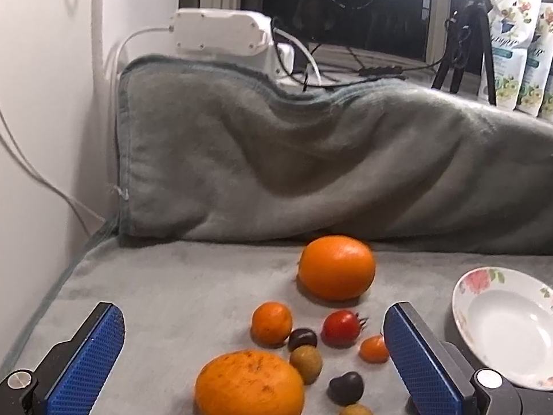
**Question:** Depth to the red tomato at x=341, y=328, please. Reply in plain English.
**Answer:** 287 millimetres or so.

**Question:** Which one's nearer, the big orange at x=335, y=266 or the big mandarin at x=249, y=395? Reply in plain English.
**Answer:** The big mandarin is closer.

**Question:** How far back from the lens is the grey blanket at x=224, y=157? Reply in plain English.
**Answer:** It's 399 millimetres away.

**Question:** The big mandarin at x=249, y=395 from the red tomato at x=341, y=328, distance? Reply in plain English.
**Answer:** Around 121 millimetres.

**Question:** narrower than 55 millimetres, the big orange at x=335, y=266? (Y/N)
**Answer:** N.

